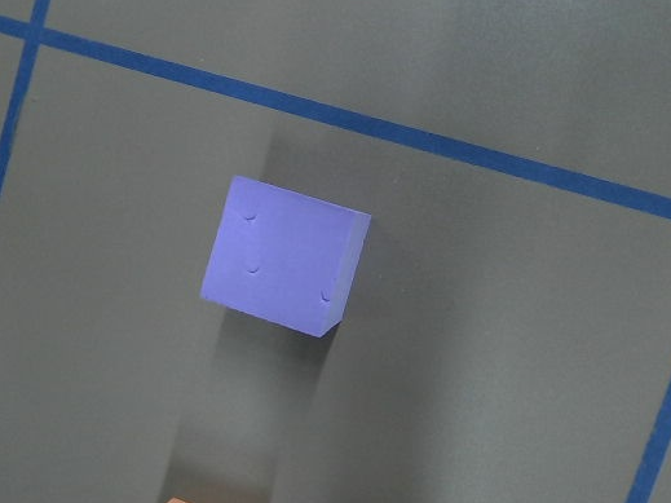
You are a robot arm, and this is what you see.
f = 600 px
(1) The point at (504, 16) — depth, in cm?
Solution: Estimated at 31.2cm.
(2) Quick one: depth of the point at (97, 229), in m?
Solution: Roughly 0.356m from the viewpoint.
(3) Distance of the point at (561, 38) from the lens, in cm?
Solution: That's 30.7cm.
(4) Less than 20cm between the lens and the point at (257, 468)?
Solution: nope
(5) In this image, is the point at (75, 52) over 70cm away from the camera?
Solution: nope
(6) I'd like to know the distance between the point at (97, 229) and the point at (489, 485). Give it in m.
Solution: Somewhere around 0.267m.
